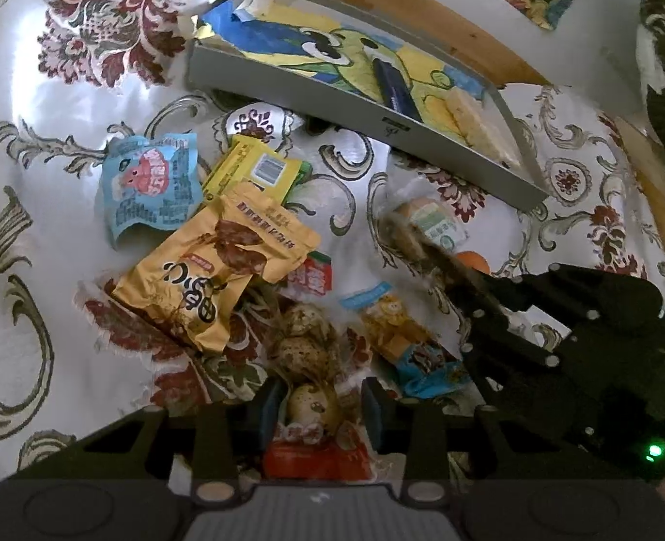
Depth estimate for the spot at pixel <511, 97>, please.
43.5 cm
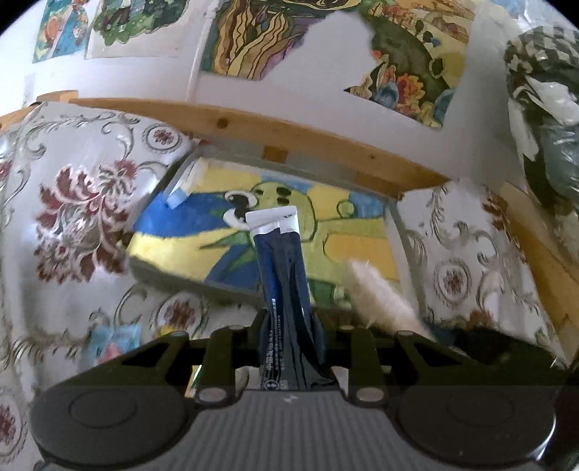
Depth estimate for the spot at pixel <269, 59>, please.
42.2 cm
